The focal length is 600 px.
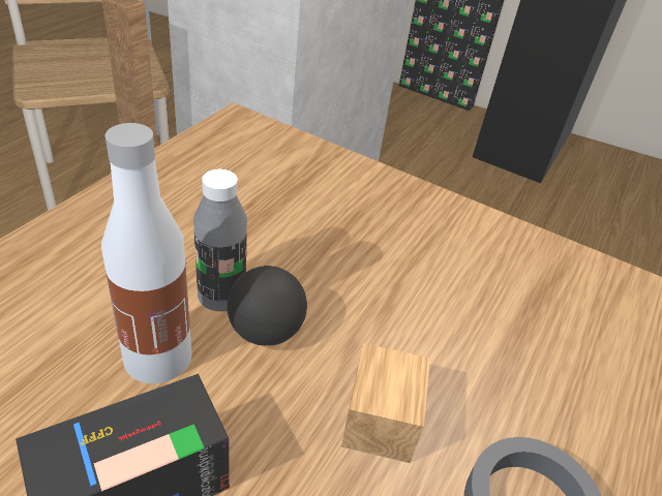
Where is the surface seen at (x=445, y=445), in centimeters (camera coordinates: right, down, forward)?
(9.7, 16.7, 51.0)

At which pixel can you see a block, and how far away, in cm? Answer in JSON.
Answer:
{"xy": [387, 403], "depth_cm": 47.1}

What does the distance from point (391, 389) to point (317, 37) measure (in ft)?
4.406

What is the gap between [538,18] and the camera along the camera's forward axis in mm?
2191

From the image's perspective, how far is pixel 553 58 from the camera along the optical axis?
223.7 centimetres

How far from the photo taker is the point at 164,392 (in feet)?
1.430

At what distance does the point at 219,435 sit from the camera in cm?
41.5

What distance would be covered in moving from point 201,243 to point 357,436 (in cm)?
21.6

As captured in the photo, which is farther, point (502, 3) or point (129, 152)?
point (502, 3)

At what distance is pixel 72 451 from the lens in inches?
15.56

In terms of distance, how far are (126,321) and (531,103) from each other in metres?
2.211

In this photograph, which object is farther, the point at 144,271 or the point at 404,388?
the point at 404,388

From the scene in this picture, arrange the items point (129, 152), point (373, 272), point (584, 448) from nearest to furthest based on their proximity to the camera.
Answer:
point (129, 152) < point (584, 448) < point (373, 272)

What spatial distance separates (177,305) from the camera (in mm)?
480

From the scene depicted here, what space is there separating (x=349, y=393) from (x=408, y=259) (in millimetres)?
199

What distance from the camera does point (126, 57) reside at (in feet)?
4.899

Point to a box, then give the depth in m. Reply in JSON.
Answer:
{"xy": [132, 448], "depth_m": 0.401}

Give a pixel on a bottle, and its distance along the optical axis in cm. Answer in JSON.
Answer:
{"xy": [145, 262], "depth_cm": 43.4}

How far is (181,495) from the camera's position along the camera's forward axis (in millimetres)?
431

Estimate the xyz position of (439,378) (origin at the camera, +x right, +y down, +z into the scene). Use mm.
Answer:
(101, 122, 562)
